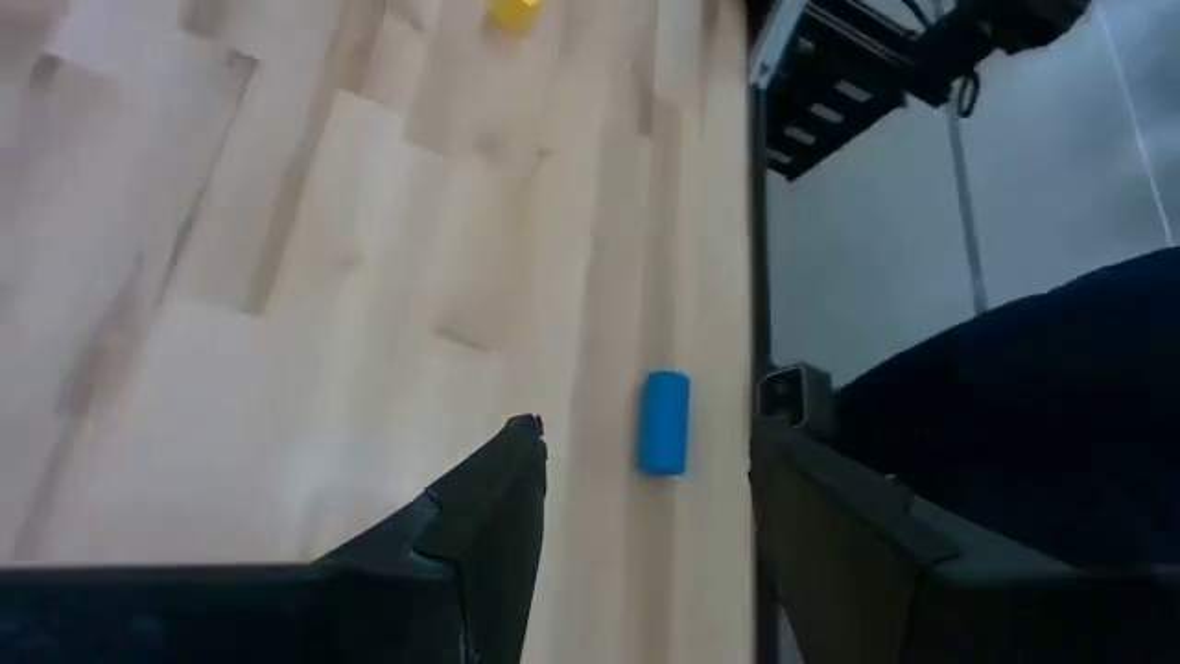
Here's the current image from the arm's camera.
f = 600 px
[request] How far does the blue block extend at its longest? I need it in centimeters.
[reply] approx. 6.5 centimeters
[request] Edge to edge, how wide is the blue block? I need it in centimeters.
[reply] approx. 2.9 centimeters
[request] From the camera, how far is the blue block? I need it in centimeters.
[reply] approx. 37.5 centimeters
